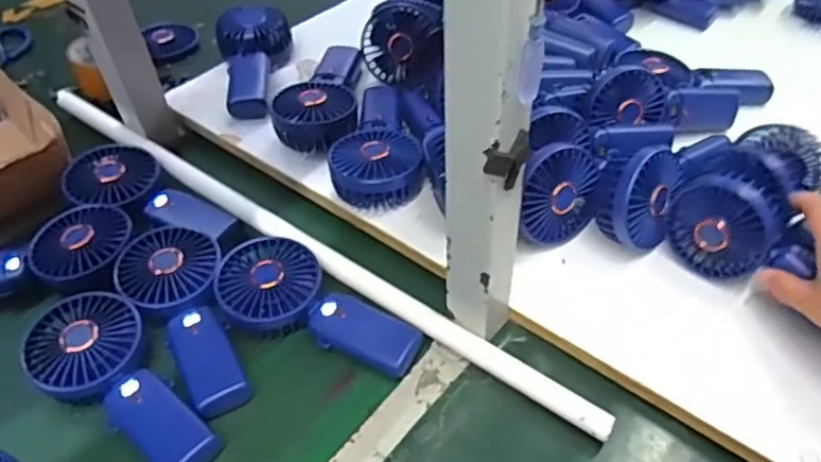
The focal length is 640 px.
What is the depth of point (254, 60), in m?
0.721
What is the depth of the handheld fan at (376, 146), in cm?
65.0
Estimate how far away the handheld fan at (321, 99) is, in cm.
70.2
